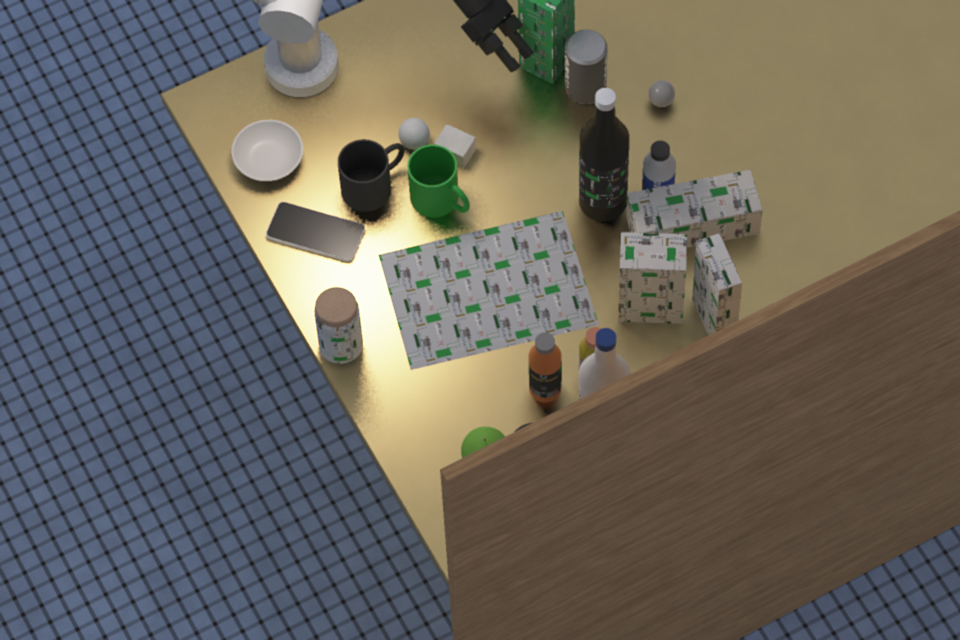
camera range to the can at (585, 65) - 16.0 ft
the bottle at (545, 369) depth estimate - 15.2 ft
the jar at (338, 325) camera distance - 15.3 ft
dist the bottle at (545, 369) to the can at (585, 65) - 1.7 ft
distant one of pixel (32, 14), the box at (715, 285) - Pixel (32, 14)
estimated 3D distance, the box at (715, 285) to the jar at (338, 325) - 1.8 ft
